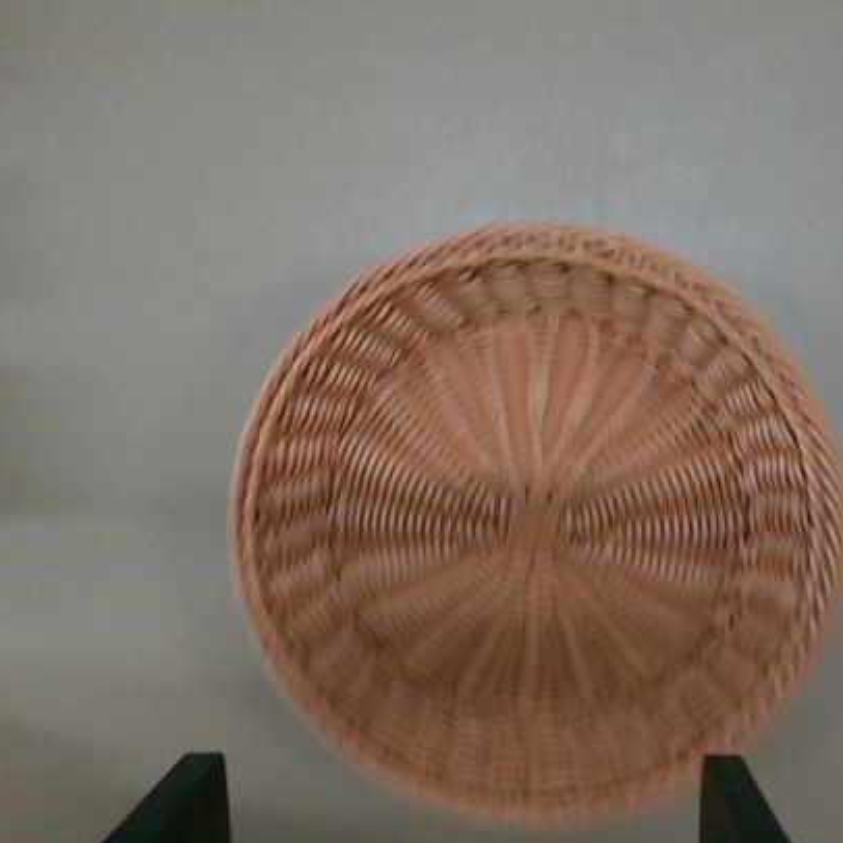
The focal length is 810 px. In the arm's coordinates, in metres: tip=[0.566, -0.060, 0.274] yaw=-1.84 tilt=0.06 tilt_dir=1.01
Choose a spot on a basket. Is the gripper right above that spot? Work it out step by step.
Basket: at (536, 499)
Where the gripper would land: (532, 533)
Error right in the picture ≈ 0.002 m
Error up in the picture ≈ 0.018 m
Picture right, in the arm's axes = (cos(yaw), sin(yaw)) = (cos(-1.84), sin(-1.84)) = (-0.266, -0.964)
Picture up, in the arm's axes = (-sin(yaw), cos(yaw)) = (0.964, -0.266)
Move = error right × picture right + error up × picture up = 0.002 × (-0.266, -0.964) + 0.018 × (0.964, -0.266) = (0.017, -0.007) m
New position = tip + move = (0.566, -0.060) + (0.017, -0.007) = (0.583, -0.067) m
Distance to move = √(0.017² + (-0.007)²) = 0.018 m
Lined up (within 0.02 m)? 0.018 < 0.02, so yes
